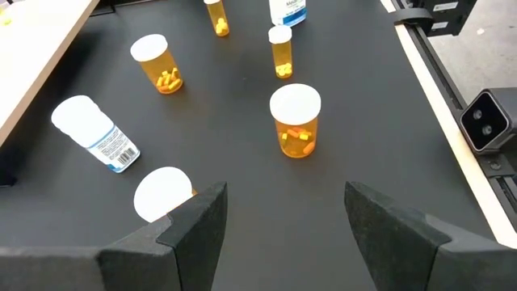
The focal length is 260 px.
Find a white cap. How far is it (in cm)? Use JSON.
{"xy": [295, 102], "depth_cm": 23.5}
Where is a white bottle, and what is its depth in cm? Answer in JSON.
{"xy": [79, 120], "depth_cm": 24.6}
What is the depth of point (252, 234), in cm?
24.2
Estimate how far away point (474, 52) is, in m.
1.402
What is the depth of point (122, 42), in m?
0.462
